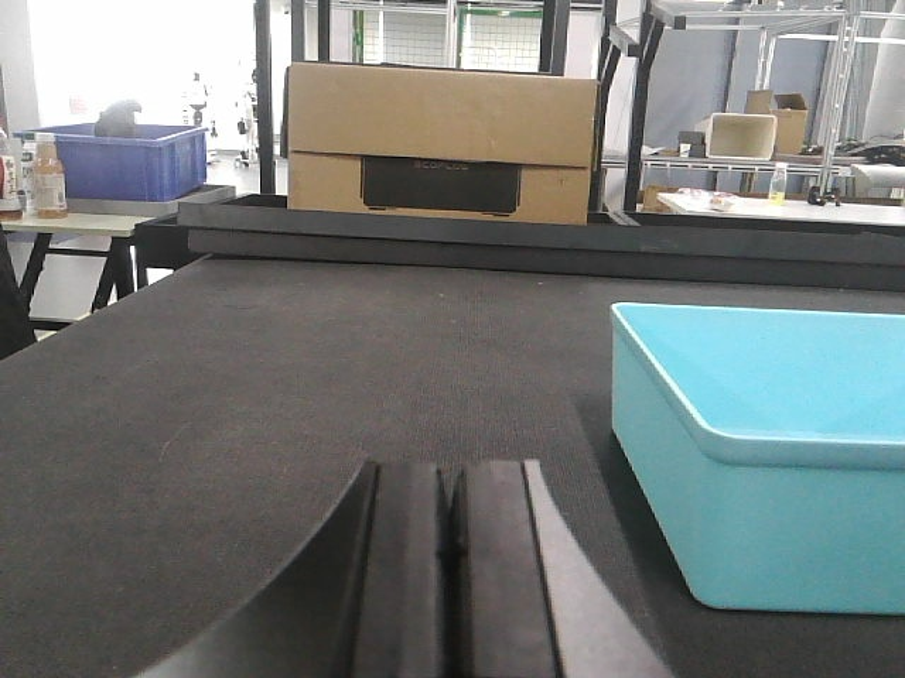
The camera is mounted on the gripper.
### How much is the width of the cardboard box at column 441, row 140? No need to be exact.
22 centimetres

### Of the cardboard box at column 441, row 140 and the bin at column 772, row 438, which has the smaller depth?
the bin

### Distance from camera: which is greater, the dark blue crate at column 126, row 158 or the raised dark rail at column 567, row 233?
the dark blue crate

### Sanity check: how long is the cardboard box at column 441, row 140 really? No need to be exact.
47 centimetres

